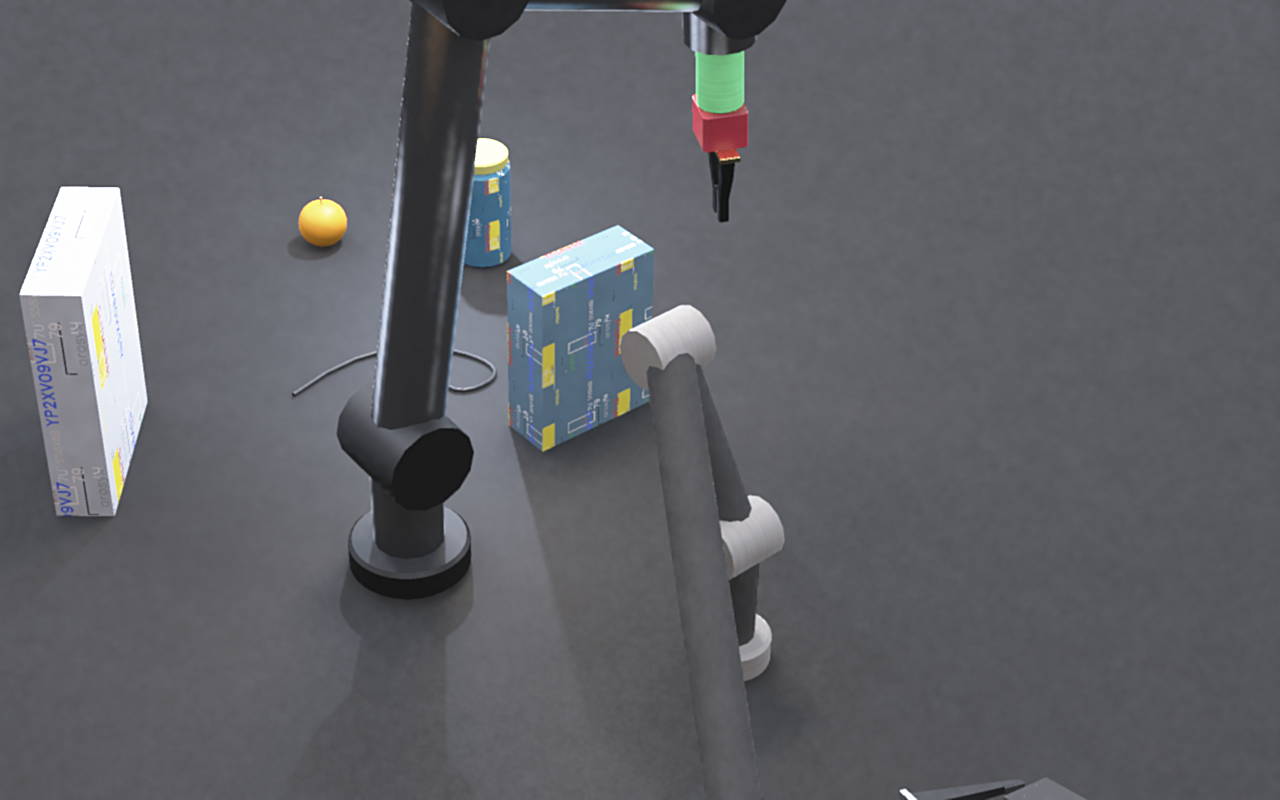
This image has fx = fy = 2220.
Operator: What's the spatial distance between the jar located at (489, 208) and the box located at (575, 335)? No need to be exact.
Robot: roughly 0.4 m
Operator: Compute the depth of the box located at (575, 335) in camera coordinates. No need to be exact.
Robot: roughly 2.4 m
Operator: Identify whichever of the spot at pixel (166, 240) and the spot at pixel (107, 425) lies farther from the camera.
Robot: the spot at pixel (166, 240)
Operator: Seen from the camera, which is farther off, the spot at pixel (41, 201) or the spot at pixel (707, 432)?
Robot: the spot at pixel (41, 201)
